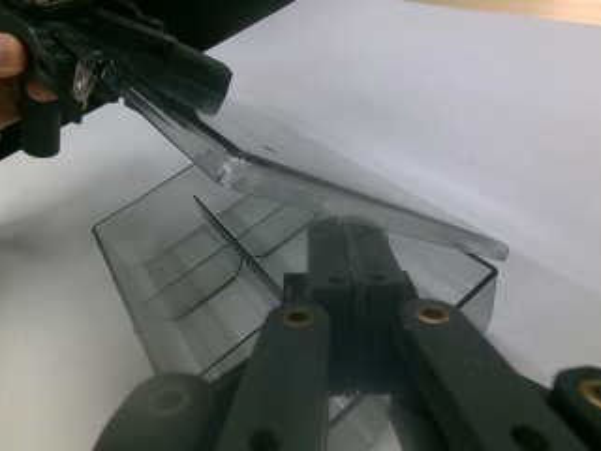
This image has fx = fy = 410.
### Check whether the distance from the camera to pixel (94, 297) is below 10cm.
no

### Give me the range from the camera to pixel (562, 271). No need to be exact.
approximately 19cm

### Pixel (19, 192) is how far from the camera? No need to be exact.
approximately 40cm

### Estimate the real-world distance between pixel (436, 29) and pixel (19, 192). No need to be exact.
approximately 44cm

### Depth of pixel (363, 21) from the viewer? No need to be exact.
approximately 45cm

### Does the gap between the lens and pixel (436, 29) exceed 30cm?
yes

